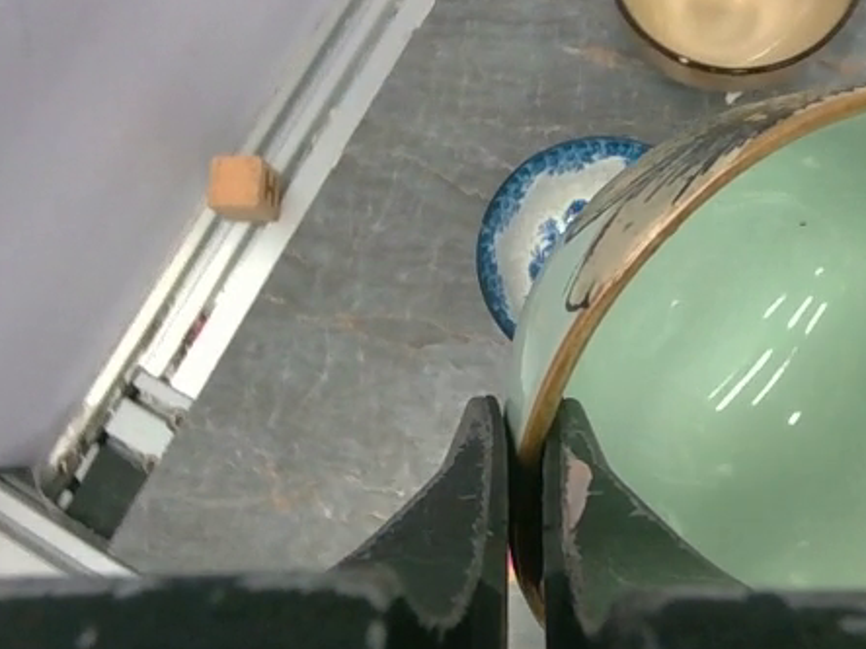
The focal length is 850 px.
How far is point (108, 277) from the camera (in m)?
0.47
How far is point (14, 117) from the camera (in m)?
0.36
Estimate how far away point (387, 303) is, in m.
0.46
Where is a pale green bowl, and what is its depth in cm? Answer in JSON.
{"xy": [800, 308], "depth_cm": 18.3}
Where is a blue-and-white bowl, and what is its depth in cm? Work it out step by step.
Location: (554, 182)
Opposite edges: (482, 293), (595, 137)
Apparent size = √((595 − 482)² + (293 − 137)²) = 193 px
True size ≈ 9.6 cm
Depth = focal length × true size ÷ apparent size = 850 × 9.6 ÷ 193 = 42.3 cm
